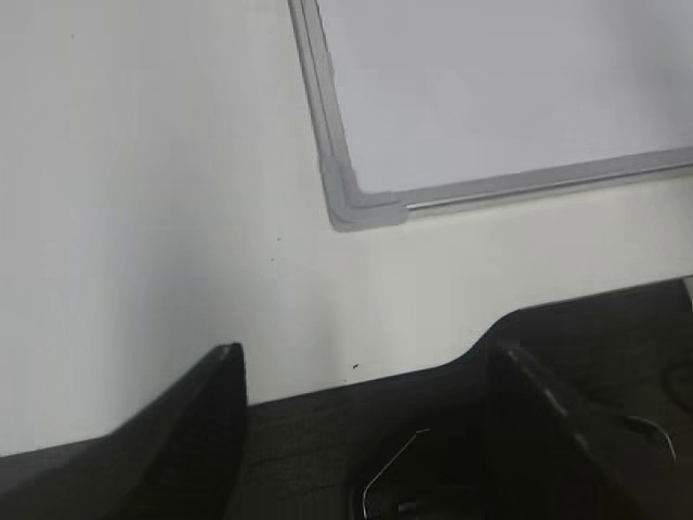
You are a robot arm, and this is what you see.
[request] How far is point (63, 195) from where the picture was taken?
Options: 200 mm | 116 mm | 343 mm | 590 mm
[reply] 343 mm
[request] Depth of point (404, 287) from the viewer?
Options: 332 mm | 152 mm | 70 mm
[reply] 332 mm
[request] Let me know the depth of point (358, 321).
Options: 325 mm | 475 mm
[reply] 325 mm
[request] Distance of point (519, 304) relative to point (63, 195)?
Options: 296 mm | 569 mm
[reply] 296 mm
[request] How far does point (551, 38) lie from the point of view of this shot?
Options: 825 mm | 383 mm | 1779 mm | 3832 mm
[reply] 383 mm
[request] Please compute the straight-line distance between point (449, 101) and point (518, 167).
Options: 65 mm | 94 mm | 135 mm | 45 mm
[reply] 65 mm
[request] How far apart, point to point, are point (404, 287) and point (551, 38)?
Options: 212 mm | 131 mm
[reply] 212 mm
